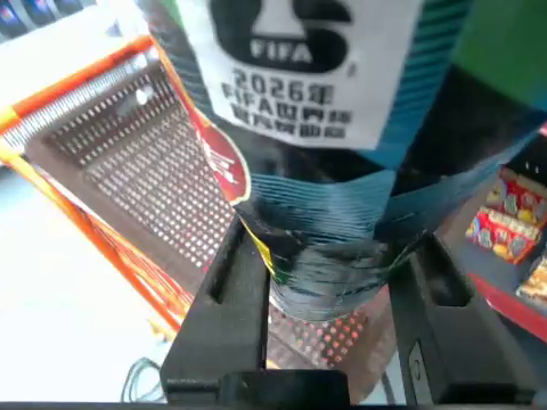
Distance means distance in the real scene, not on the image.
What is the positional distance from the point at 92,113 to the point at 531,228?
0.796m

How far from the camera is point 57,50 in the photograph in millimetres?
1377

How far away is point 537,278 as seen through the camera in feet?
2.117

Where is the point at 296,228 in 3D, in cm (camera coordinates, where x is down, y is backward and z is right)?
(0.4, -6.5, 0.4)

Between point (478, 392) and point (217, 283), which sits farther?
point (217, 283)

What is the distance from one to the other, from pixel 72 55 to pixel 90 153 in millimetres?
1064

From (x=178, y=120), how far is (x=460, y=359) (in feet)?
1.990

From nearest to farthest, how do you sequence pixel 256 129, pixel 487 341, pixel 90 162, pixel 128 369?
pixel 256 129 < pixel 487 341 < pixel 90 162 < pixel 128 369

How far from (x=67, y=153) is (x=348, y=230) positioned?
59.9 centimetres

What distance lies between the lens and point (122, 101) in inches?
23.63

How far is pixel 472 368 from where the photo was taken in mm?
66

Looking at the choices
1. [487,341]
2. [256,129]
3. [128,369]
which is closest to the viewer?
[256,129]

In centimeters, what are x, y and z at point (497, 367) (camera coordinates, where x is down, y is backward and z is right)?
(3.0, -6.6, 4.1)

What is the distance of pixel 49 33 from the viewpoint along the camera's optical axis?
1329 millimetres

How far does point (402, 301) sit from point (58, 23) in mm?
1602

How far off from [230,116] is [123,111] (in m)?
0.617

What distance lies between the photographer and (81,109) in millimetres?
566

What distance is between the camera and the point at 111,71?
58.9 centimetres

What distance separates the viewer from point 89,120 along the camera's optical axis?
57.6cm

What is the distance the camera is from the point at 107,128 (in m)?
0.595

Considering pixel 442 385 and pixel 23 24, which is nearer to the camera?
pixel 442 385

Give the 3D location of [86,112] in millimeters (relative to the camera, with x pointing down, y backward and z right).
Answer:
(-138, -571, -278)

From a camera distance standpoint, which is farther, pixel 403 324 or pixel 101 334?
pixel 101 334
